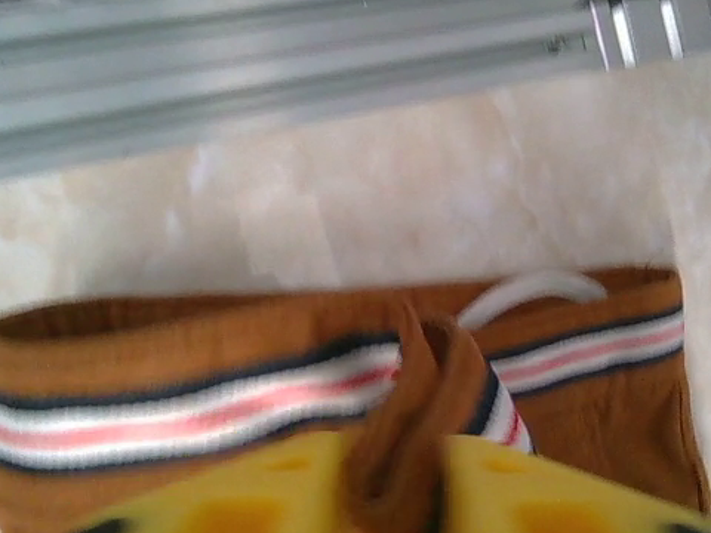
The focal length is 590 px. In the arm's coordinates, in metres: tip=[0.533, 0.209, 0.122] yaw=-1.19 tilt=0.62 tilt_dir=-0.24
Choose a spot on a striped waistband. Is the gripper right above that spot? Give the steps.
Striped waistband: pixel (150, 409)
Going straight down, the gripper lands at: (398, 461)
Gap right in the picture ≈ -0.037 m
Gap up in the picture ≈ 0.000 m
Picture right, in the arm's axes = (cos(yaw), sin(yaw)) = (cos(-1.19), sin(-1.19)) = (0.372, -0.928)
Picture up, in the arm's axes = (-sin(yaw), cos(yaw)) = (0.928, 0.372)
Move = gap right × picture right + gap up × picture up = -0.037 × (0.372, -0.928) + 0.000 × (0.928, 0.372) = (-0.014, 0.034) m
Target = tip + move = (0.533, 0.209) + (-0.014, 0.034) = (0.519, 0.243) m
Distance to move = √((-0.014)² + 0.034²) = 0.037 m
Lined up (within 0.02 m)? 0.037 ≥ 0.02, so no
